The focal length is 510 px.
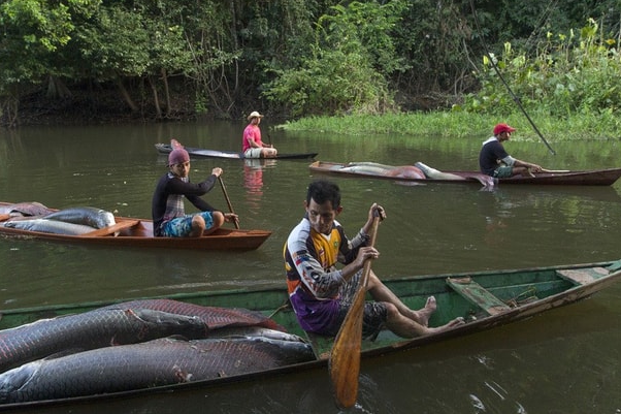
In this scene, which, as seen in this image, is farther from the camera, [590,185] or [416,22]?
[416,22]

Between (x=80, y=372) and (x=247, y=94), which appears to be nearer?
(x=80, y=372)

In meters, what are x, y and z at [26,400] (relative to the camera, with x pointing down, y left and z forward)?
(1.20, 1.77, 3.12)

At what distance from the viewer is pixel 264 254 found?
6255mm

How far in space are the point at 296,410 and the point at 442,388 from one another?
1.06 metres

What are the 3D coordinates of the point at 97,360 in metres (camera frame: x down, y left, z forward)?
(1.00, 1.38, 3.27)

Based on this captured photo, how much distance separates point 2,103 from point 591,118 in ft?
72.6

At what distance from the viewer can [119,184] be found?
1008cm

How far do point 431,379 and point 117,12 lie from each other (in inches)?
778

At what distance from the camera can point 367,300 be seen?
427cm

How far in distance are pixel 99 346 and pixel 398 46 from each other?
77.2 feet

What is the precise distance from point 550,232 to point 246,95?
19.6 m

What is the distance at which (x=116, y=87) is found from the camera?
2406 cm

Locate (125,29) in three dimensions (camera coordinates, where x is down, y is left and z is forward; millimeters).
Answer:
(-6870, 7172, 19433)

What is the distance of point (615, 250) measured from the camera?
6348mm

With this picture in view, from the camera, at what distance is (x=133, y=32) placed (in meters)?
19.6

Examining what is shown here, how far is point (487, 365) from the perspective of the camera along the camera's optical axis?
3975mm

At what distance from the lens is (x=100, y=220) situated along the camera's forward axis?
668 cm

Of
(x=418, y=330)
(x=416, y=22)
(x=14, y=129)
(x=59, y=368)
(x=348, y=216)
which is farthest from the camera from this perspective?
(x=416, y=22)

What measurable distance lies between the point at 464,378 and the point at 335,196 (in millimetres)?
1667

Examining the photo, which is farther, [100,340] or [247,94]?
[247,94]

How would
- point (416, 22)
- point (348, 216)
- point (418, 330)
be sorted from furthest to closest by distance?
point (416, 22) → point (348, 216) → point (418, 330)

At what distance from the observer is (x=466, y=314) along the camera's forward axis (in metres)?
4.50
